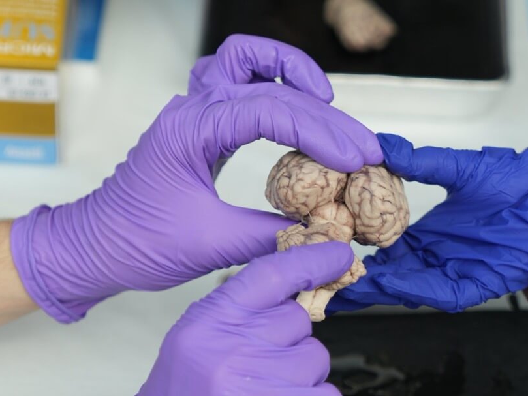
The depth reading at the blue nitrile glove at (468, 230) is 0.534 m.
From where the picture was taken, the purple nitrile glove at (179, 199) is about 0.523 m away.
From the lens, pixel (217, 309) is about 0.474 m away.
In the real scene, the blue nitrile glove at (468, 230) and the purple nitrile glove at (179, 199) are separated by 0.144 m, point to point.
